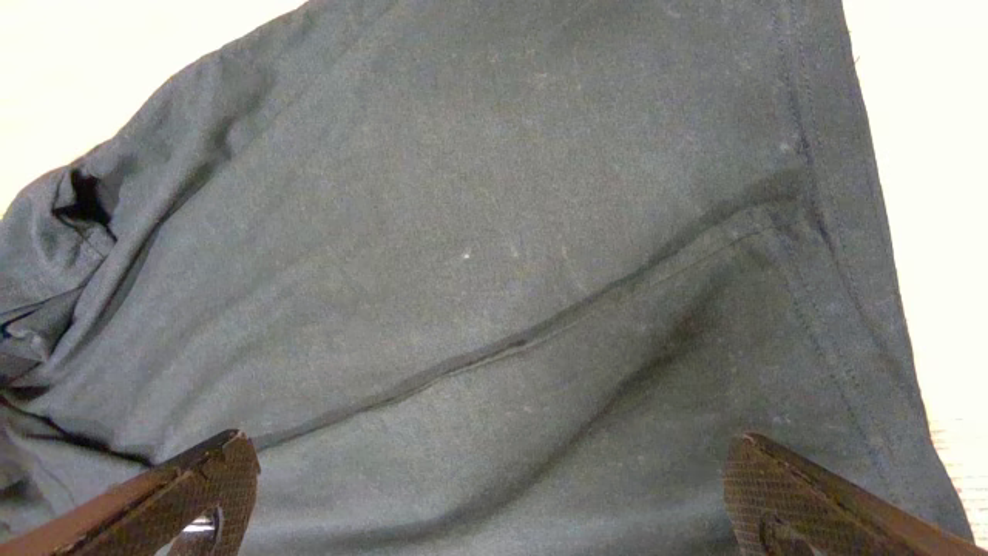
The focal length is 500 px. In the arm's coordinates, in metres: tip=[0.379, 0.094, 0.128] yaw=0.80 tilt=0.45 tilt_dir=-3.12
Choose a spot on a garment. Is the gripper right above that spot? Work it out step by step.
Garment: at (468, 246)
Where the gripper would land: (591, 321)
Error right in the image ≈ -0.060 m
Error up in the image ≈ 0.031 m
Image right, in the arm's axes = (cos(yaw), sin(yaw)) = (cos(0.80), sin(0.80)) = (0.697, 0.717)
Image up, in the arm's axes = (-sin(yaw), cos(yaw)) = (-0.717, 0.697)
Move = error right × image right + error up × image up = -0.060 × (0.697, 0.717) + 0.031 × (-0.717, 0.697) = (-0.064, -0.021) m
Target = tip + move = (0.379, 0.094) + (-0.064, -0.021) = (0.315, 0.073) m
Length of the move = √((-0.064)² + (-0.021)²) = 0.067 m
Lined up (within 0.02 m)? 0.067 ≥ 0.02, so no
